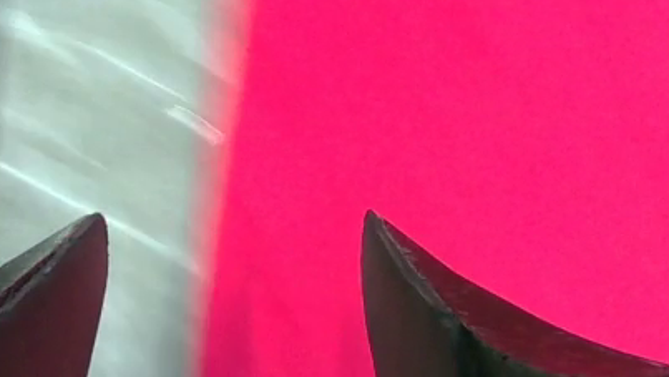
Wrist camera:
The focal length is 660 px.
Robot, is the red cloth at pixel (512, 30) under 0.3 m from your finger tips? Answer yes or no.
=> yes
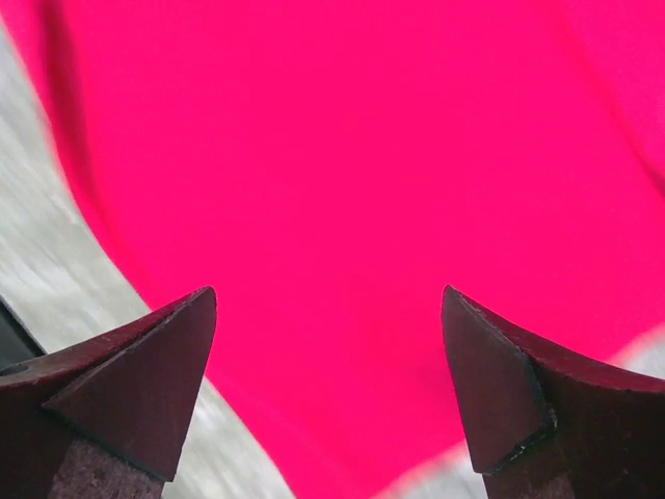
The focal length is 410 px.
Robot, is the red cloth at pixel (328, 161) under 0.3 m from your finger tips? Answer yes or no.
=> yes
